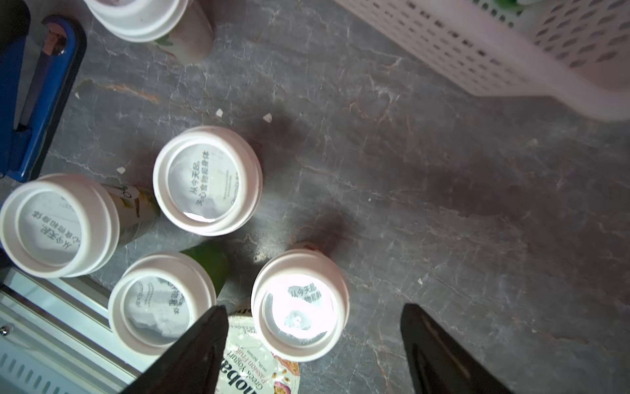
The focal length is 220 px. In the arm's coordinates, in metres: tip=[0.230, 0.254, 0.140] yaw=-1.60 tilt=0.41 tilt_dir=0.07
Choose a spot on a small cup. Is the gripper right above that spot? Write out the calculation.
Small cup: at (300, 293)
Going straight down, the gripper lands at: (316, 266)
Error right in the image ≈ -0.010 m
Error up in the image ≈ -0.018 m
Image right, in the arm's axes = (cos(yaw), sin(yaw)) = (cos(-1.60), sin(-1.60)) = (-0.029, -1.000)
Image up, in the arm's axes = (-sin(yaw), cos(yaw)) = (1.000, -0.029)
Move = error right · image right + error up · image up = -0.010 · (-0.029, -1.000) + (-0.018) · (1.000, -0.029) = (-0.018, 0.011) m
Goal = tip + move = (0.230, 0.254) + (-0.018, 0.011) = (0.212, 0.265) m
Length of the move = √((-0.018)² + 0.011²) = 0.021 m
Lined up (within 0.02 m)? 0.021 ≥ 0.02, so no
